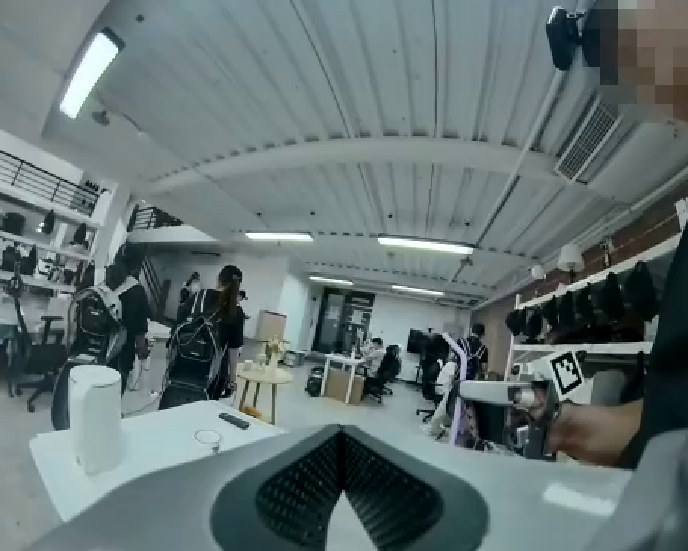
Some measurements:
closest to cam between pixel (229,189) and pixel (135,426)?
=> pixel (135,426)
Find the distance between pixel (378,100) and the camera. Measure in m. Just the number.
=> 1.55
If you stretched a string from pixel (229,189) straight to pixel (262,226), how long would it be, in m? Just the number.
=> 1.22
